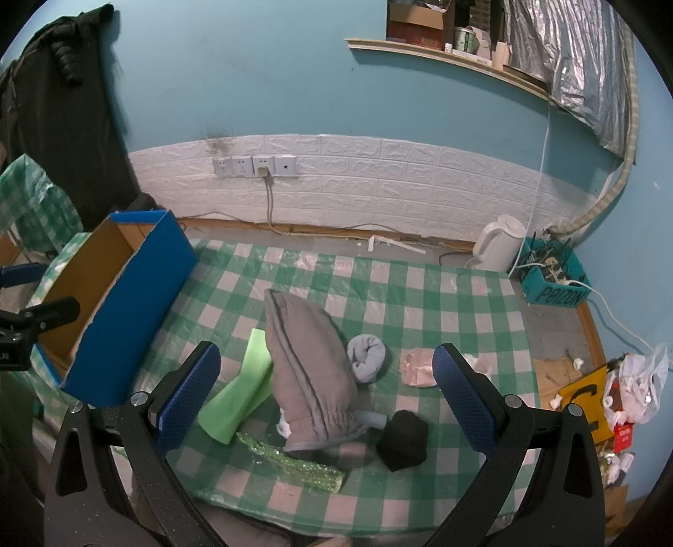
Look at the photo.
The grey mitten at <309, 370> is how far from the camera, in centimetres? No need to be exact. 25 centimetres
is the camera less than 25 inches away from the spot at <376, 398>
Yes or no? Yes
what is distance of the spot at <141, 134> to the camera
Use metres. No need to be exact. 0.78 metres
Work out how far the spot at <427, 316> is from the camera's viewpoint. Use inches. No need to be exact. 15 inches
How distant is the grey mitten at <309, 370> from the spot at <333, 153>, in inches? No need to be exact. 29 inches
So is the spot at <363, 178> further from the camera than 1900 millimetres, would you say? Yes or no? No
